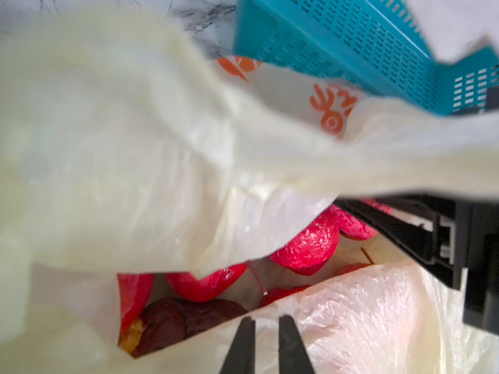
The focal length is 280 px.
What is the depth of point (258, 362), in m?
0.140
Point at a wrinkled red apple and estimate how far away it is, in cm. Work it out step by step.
Pixel: (307, 252)
Endpoints: (288, 268), (338, 226)
Apparent size = sqrt((338 - 288)^2 + (268 - 226)^2) = 65 px
Real size ≈ 4.4 cm
Depth = focal length * real size / apparent size = 280 * 4.4 / 65 = 19.0 cm
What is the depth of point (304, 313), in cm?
16.8
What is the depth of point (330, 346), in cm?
16.3
